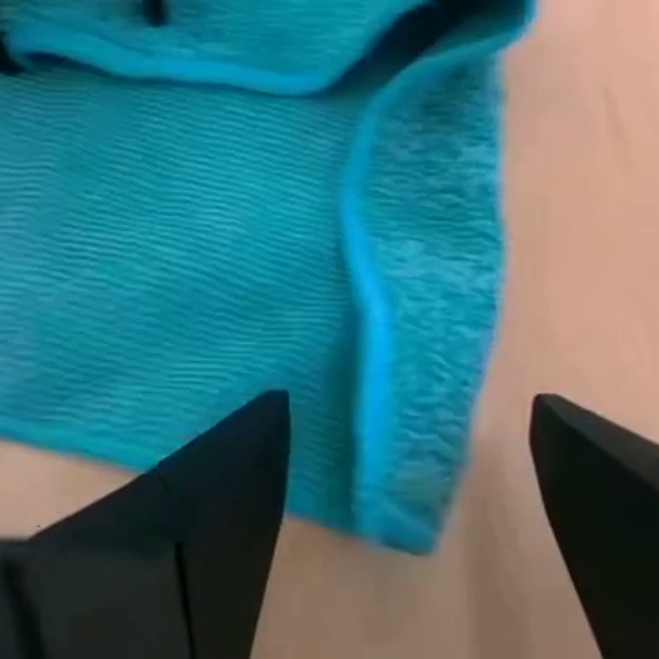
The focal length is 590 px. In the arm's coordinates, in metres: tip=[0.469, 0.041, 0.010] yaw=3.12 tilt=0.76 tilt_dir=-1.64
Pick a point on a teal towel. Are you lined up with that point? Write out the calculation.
Teal towel: at (108, 240)
Spot straight below the gripper: (415, 441)
Gap right in the image ≈ -0.066 m
Gap up in the image ≈ 0.044 m
Image right, in the arm's axes = (cos(yaw), sin(yaw)) = (cos(3.12), sin(3.12)) = (-1.000, 0.022)
Image up, in the arm's axes = (-sin(yaw), cos(yaw)) = (-0.022, -1.000)
Move = gap right × image right + gap up × image up = -0.066 × (-1.000, 0.022) + 0.044 × (-0.022, -1.000) = (0.065, -0.045) m
Target = tip + move = (0.469, 0.041) + (0.065, -0.045) = (0.534, -0.004) m
Length of the move = √(0.065² + (-0.045)²) = 0.079 m
Lined up (within 0.02 m)? 0.079 ≥ 0.02, so no
